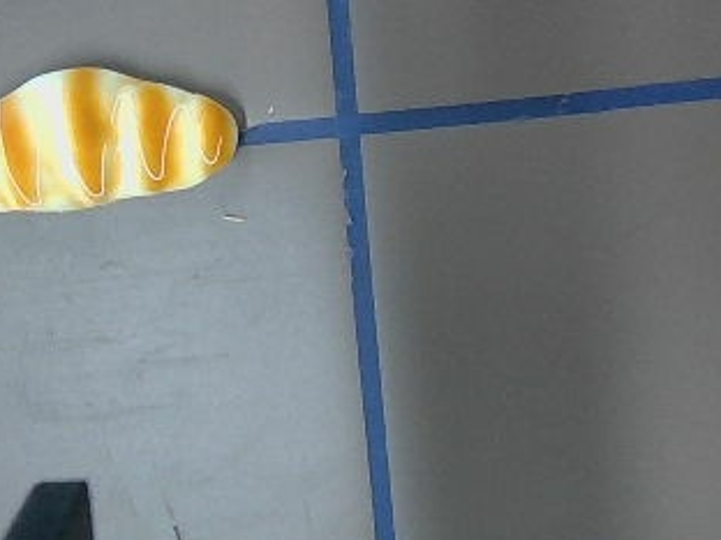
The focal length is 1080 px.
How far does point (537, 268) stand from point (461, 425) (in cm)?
8.5

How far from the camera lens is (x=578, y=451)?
52.8 centimetres

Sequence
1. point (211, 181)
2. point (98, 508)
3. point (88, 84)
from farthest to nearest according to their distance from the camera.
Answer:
point (98, 508) > point (211, 181) > point (88, 84)

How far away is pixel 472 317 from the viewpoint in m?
0.513

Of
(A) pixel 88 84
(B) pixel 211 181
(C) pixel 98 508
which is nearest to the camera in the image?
(A) pixel 88 84

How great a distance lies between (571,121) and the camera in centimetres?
49.3

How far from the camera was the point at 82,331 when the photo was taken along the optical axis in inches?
20.12

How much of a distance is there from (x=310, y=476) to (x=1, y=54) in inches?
9.68

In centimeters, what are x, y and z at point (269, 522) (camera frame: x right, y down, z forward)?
(-4.5, 12.4, 53.4)

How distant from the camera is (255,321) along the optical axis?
20.14 inches

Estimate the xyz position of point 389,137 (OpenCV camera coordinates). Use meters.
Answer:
(0.013, -0.061, 0.494)

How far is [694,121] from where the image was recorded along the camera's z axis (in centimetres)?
49.4

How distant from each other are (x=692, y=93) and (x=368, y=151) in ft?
0.489

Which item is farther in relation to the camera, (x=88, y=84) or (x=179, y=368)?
(x=179, y=368)

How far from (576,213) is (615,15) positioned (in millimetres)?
91

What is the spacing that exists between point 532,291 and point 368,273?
0.255 ft

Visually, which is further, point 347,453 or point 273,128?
point 347,453

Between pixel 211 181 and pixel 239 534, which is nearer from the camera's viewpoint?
pixel 211 181

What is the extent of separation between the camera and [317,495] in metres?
0.531

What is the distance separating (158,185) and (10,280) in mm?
92

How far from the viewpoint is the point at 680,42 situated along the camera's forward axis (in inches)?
19.14

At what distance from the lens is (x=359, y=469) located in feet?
1.734

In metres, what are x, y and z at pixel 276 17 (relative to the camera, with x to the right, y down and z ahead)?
(-0.038, -0.114, 0.481)
